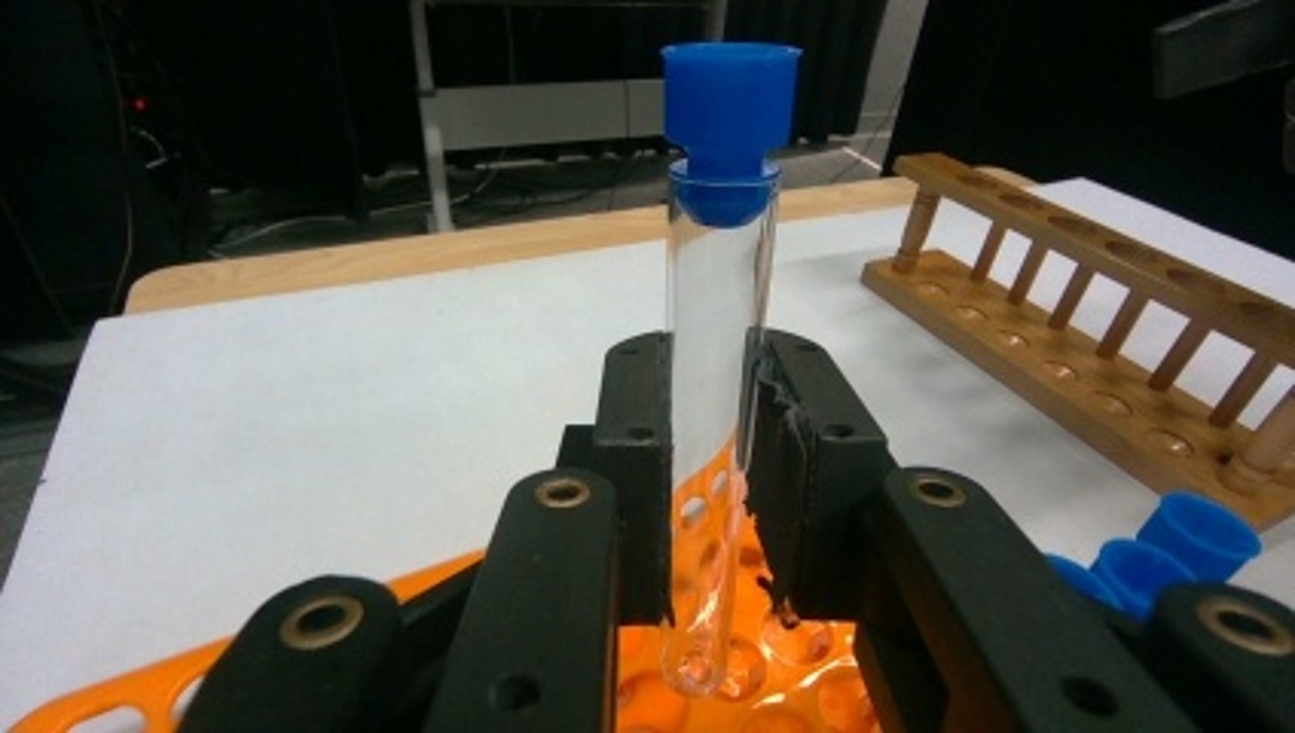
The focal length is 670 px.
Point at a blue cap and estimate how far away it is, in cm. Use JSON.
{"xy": [731, 80], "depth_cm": 6.6}
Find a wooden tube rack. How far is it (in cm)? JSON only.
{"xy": [1174, 438], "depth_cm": 31.1}
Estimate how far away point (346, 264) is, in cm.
45.9
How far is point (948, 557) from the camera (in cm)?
6.1
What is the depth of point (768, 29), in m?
2.350
